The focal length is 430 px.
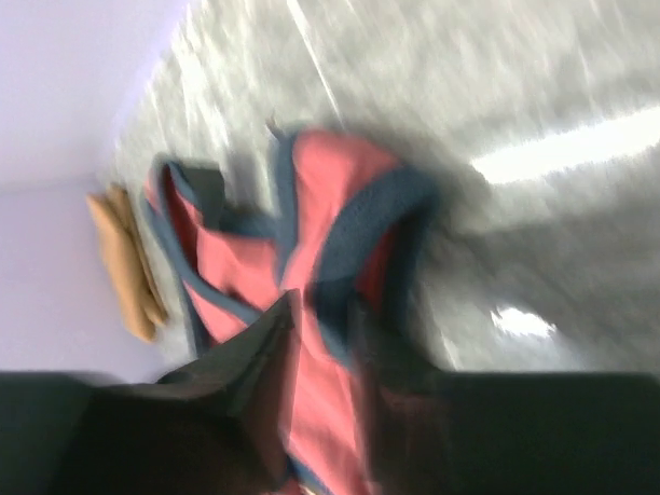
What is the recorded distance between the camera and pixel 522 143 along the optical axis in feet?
0.372

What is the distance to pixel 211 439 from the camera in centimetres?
6.2

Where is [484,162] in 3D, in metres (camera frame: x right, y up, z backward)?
(0.046, 0.025, -0.124)

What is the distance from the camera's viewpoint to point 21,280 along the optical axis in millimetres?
600

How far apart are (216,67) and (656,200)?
8.56 inches

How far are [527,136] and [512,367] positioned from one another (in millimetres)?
74

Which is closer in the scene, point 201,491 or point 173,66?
point 201,491

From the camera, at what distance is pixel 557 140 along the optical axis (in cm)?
10.6

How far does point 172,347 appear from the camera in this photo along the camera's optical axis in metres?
0.557

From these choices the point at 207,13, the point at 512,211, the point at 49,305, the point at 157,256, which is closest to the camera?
the point at 512,211

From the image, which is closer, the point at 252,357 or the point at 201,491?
the point at 201,491

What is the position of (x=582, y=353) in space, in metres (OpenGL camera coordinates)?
(0.071, -0.030, -0.117)

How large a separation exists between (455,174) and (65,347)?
67.2cm

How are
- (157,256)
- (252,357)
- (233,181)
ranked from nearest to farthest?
(252,357) → (233,181) → (157,256)

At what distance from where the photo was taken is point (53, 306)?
0.619 metres

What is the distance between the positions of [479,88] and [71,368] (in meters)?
0.697

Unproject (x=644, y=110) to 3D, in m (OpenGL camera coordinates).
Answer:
(0.068, 0.030, -0.090)

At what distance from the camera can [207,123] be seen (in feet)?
0.877

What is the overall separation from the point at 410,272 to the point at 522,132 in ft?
0.199

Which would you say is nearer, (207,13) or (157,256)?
(207,13)

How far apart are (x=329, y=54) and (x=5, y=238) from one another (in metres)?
0.629

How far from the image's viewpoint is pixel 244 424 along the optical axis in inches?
3.15

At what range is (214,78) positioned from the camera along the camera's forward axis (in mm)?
242
